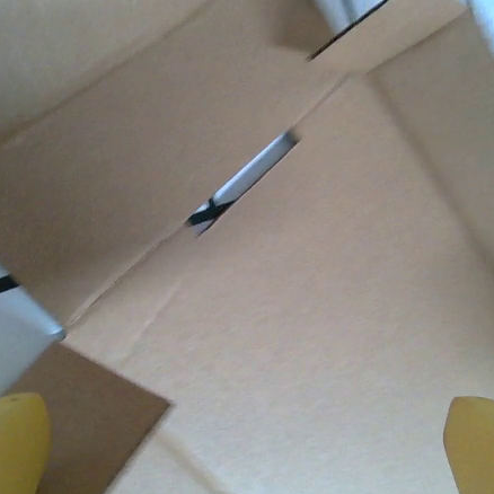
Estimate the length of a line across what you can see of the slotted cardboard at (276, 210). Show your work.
Real size ≈ 18.8 cm
Opposite edges: (162, 38), (417, 424)
Apparent size = sqrt((417 - 162)^2 + (424 - 38)^2) = 463 px
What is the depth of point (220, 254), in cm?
15.7
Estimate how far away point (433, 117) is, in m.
0.20
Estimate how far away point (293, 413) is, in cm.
16.5
